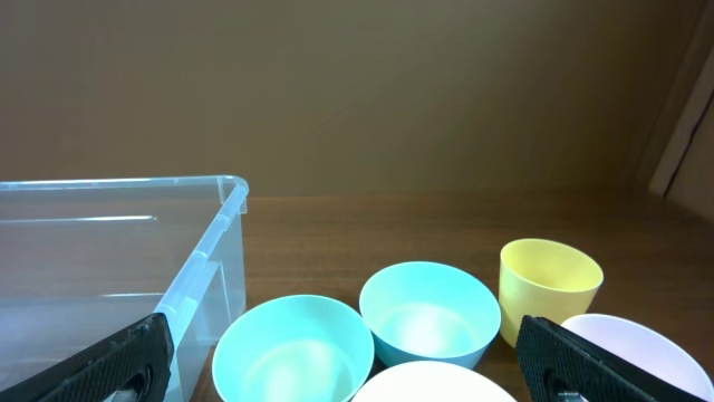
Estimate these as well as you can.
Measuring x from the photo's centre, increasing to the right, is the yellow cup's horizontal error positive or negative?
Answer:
Positive.
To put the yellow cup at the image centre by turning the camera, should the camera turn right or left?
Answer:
Right.
